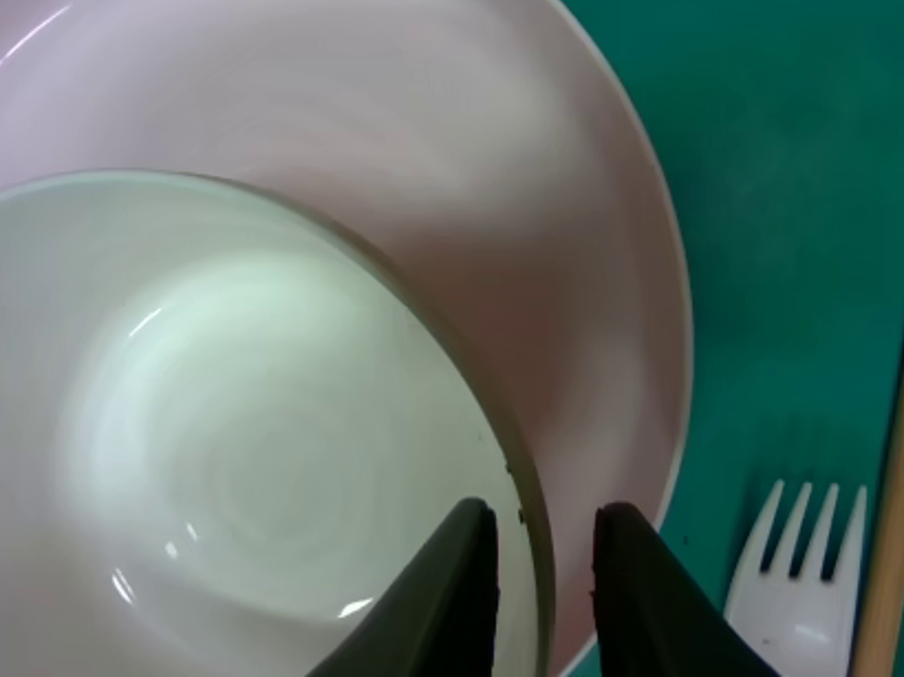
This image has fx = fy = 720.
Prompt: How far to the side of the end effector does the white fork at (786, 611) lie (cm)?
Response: Roughly 4.8 centimetres to the right.

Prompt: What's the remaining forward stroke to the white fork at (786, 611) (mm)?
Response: Around 28 millimetres forward.

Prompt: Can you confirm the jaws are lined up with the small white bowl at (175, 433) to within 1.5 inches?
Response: no

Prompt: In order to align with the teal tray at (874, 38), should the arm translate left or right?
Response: I'm going with right.

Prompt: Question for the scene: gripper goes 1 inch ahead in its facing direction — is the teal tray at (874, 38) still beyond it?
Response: yes

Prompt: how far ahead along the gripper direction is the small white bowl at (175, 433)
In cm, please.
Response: Around 4.8 centimetres forward.

